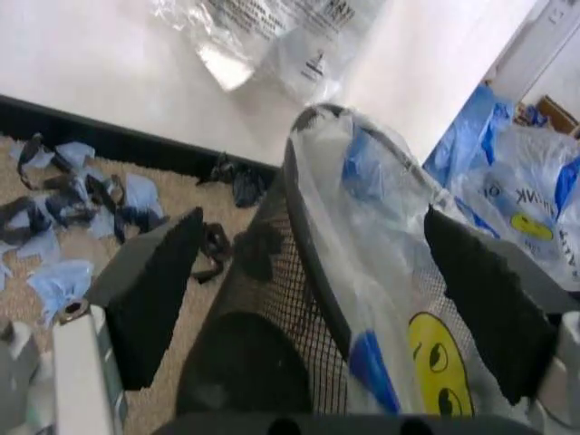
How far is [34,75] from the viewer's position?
388 millimetres

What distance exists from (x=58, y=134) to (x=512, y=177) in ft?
3.419

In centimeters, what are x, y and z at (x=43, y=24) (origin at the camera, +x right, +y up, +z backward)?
(-30.3, 17.8, -36.1)

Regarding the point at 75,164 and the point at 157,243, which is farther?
the point at 75,164

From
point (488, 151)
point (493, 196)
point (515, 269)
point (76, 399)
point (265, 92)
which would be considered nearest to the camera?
point (76, 399)

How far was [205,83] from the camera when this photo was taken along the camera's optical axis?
47.0 centimetres

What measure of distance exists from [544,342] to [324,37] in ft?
1.413

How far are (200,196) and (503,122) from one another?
3.276 ft

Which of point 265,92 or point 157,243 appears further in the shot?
point 265,92

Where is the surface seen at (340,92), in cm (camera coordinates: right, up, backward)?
(9.9, 17.8, -56.0)

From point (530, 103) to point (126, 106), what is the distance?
11.813ft

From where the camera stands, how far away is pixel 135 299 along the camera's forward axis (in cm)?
8.2

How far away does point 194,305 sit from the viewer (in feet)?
1.385

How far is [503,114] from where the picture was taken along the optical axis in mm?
966

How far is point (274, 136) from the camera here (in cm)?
57.2

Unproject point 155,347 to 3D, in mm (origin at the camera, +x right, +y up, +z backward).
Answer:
(-42, -30, -91)

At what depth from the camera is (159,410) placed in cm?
33.6

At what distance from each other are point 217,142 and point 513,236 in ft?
2.493

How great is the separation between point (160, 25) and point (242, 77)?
0.418 feet

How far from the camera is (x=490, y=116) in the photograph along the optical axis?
2.958 feet

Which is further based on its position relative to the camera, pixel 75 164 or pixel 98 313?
pixel 75 164

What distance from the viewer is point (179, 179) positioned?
1.742ft

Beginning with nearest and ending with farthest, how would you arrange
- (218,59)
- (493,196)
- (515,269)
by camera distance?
1. (515,269)
2. (218,59)
3. (493,196)
